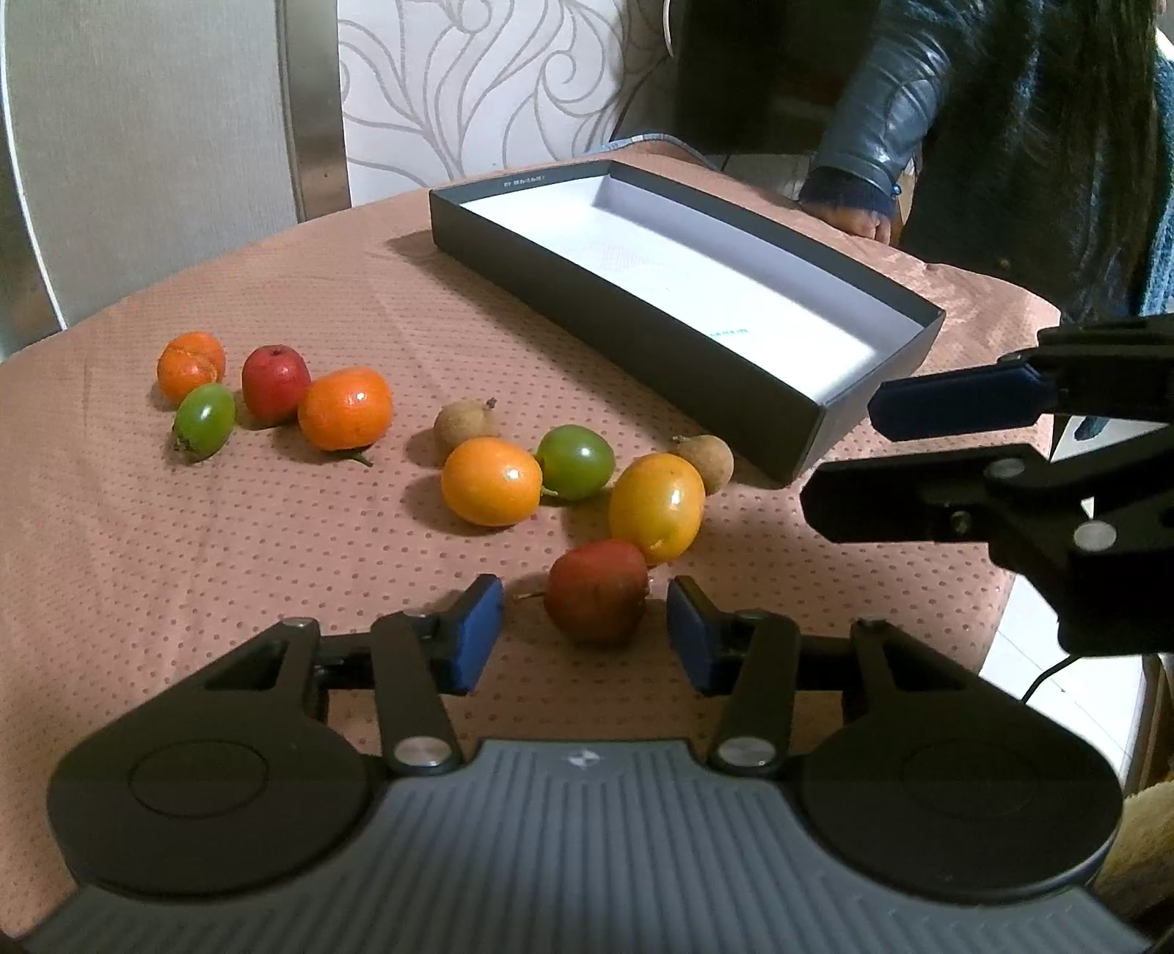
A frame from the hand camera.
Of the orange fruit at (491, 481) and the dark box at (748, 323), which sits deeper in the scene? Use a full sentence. Of the orange fruit at (491, 481) and the dark box at (748, 323), the camera is farther from the dark box.
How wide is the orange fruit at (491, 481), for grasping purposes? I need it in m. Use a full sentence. Edge to edge, the orange fruit at (491, 481) spans 0.034 metres.
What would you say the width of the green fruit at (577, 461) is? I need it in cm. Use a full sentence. The estimated width of the green fruit at (577, 461) is 2.6 centimetres.
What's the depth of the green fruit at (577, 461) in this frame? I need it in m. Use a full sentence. In this image, the depth of the green fruit at (577, 461) is roughly 0.191 metres.
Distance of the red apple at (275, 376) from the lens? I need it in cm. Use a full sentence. The red apple at (275, 376) sits 20.8 centimetres from the camera.
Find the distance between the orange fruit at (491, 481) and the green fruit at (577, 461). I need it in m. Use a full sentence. The Euclidean distance from the orange fruit at (491, 481) to the green fruit at (577, 461) measures 0.032 metres.
